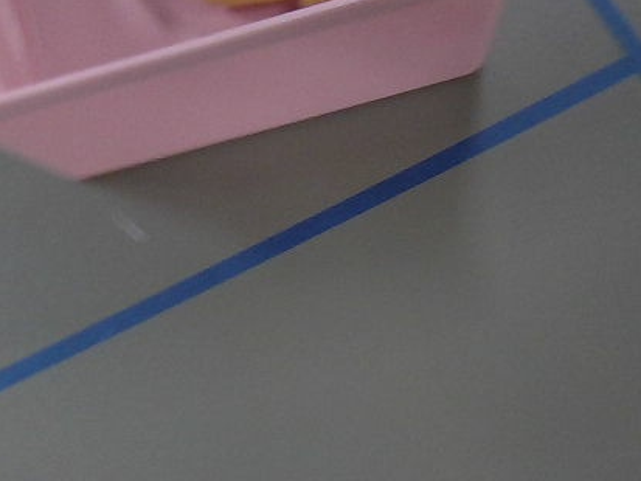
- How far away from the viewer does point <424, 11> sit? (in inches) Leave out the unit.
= 11.0
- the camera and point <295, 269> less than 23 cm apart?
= no
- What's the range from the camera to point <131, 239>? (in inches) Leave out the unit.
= 14.0
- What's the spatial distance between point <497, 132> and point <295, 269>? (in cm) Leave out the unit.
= 11.6
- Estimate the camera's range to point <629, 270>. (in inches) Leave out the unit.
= 12.6
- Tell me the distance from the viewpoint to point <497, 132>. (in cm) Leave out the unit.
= 34.4
